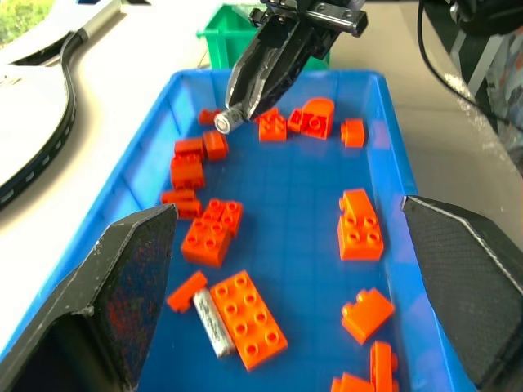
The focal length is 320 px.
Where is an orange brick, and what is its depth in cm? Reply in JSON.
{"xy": [249, 314], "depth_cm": 21.9}
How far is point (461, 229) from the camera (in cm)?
7.2
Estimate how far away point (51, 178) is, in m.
0.341
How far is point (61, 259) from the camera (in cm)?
19.9
